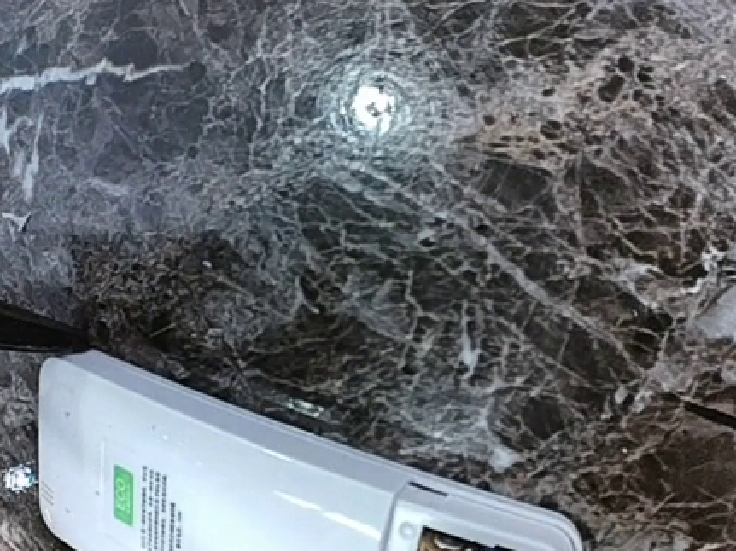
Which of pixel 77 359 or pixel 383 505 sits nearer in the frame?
pixel 383 505

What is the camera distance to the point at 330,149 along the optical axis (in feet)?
0.399

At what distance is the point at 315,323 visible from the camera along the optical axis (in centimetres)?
12.3

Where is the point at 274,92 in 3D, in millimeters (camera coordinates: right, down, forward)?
(-21, -41, 127)

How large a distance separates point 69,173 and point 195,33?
0.188 feet

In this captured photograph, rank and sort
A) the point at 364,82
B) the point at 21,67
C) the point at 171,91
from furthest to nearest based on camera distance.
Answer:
the point at 21,67 > the point at 171,91 > the point at 364,82

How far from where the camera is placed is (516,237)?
106 mm

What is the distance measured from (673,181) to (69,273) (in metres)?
0.156

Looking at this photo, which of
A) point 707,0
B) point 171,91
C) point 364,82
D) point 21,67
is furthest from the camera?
point 21,67

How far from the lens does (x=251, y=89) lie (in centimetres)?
13.0

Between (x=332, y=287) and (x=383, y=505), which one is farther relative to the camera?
(x=332, y=287)

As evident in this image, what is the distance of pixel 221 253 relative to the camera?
0.437 feet

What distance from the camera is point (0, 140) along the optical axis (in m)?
0.174

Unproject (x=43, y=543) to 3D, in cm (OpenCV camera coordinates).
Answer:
(-11.5, 9.2, 16.9)

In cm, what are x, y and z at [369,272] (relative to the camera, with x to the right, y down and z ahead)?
(0.0, -0.1, 11.8)

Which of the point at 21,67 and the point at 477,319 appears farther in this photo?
the point at 21,67

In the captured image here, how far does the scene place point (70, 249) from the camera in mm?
156

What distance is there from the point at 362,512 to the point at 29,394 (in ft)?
0.421

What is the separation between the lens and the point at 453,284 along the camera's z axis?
0.365 feet

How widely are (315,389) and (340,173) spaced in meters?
0.046

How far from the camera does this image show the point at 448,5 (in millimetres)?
111

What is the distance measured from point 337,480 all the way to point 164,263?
71mm
